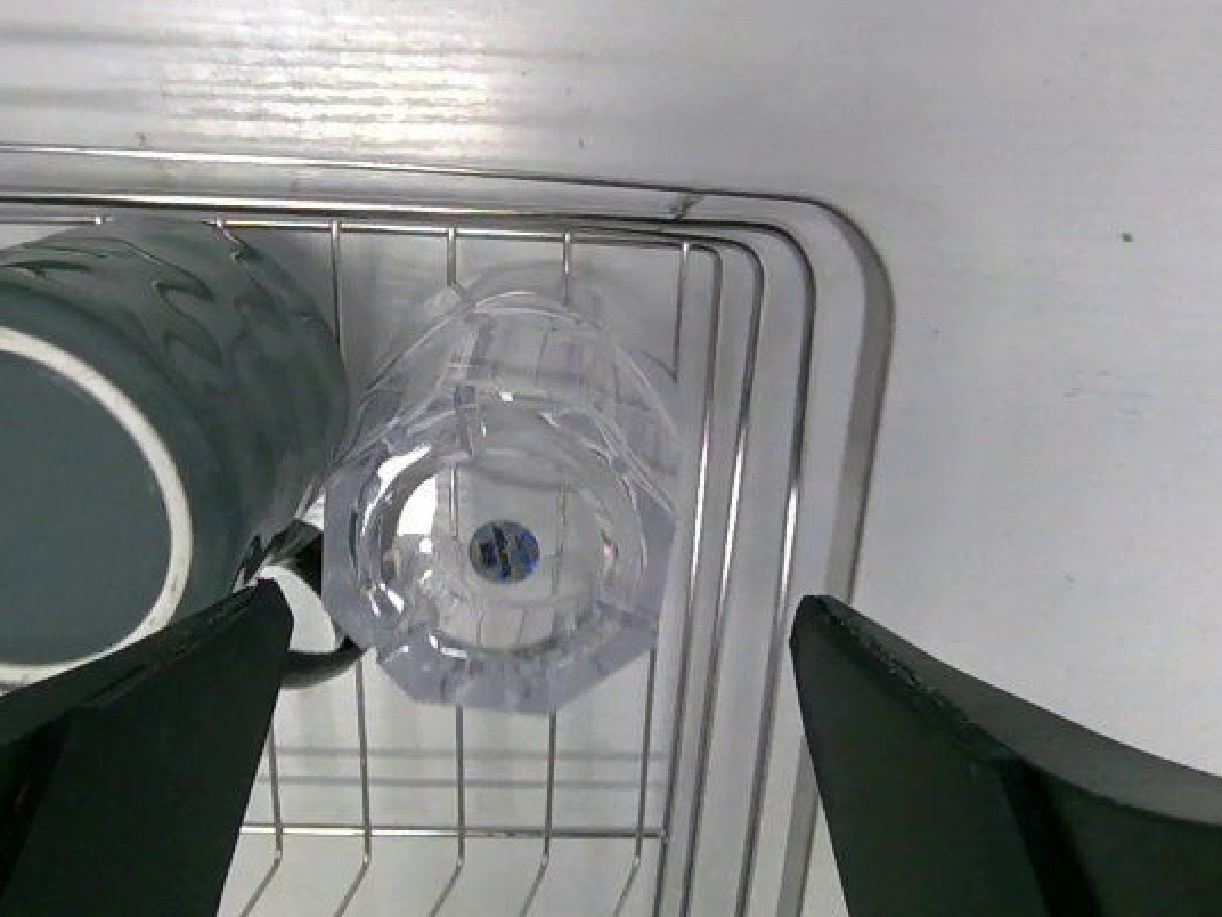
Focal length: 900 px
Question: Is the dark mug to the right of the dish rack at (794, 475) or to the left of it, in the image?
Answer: left

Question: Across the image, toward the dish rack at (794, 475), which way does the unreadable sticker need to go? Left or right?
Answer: right

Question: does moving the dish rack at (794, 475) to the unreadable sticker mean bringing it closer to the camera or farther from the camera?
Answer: closer

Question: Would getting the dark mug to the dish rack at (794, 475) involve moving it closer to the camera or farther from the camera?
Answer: farther

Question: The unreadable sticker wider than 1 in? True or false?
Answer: False.

